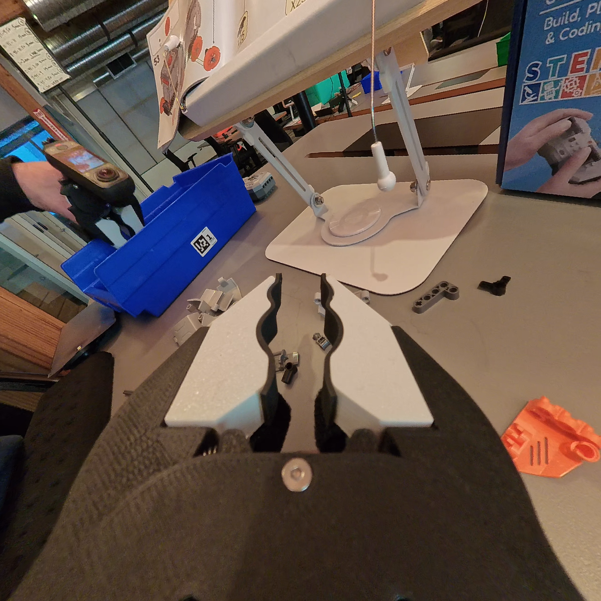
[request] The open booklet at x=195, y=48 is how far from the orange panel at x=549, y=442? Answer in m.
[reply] The distance is about 0.342 m.
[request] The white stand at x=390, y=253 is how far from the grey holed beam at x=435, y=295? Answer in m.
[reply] The distance is about 0.072 m.
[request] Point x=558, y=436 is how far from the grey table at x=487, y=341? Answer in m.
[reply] The distance is about 0.055 m.
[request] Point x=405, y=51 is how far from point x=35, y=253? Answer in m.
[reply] The distance is about 4.686 m.
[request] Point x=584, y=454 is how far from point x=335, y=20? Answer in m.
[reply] The distance is about 0.236 m.
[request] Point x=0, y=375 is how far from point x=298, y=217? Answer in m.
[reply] The distance is about 0.538 m.
